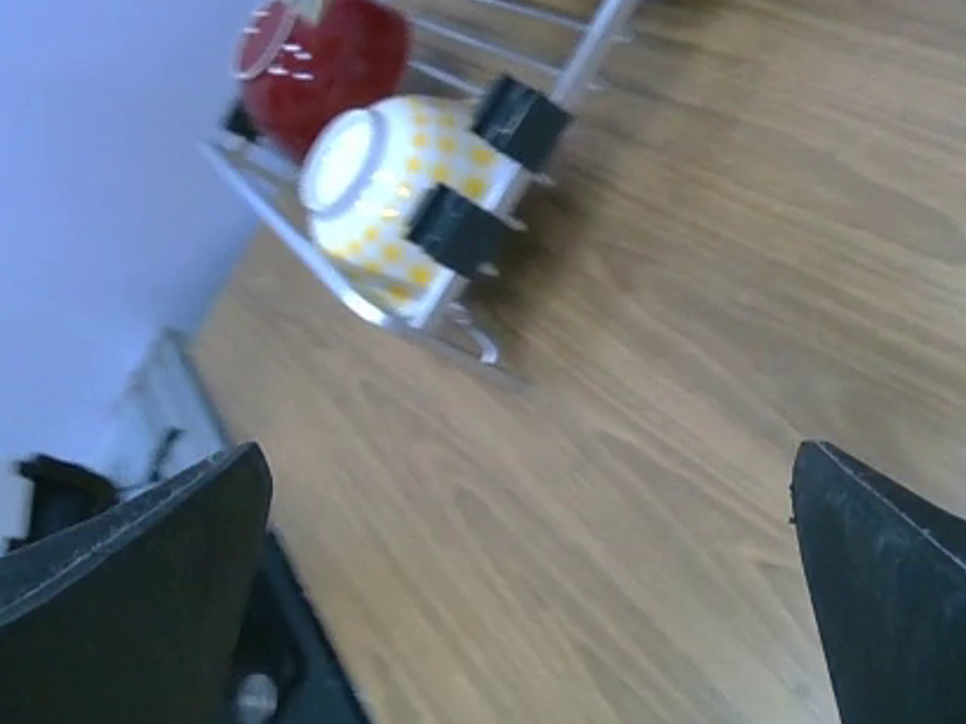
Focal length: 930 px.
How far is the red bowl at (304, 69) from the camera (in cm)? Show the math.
Actual span ≈ 10.3 cm
Edge pixels: (246, 109), (386, 6)
Span in the image = sqrt((386 - 246)^2 + (109 - 6)^2) = 174 px
Distance = focal length * actual span / span in the image = 930 * 10.3 / 174 = 55.1 cm
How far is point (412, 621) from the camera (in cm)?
44.5
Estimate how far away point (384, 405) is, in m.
0.521
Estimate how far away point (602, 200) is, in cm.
45.1
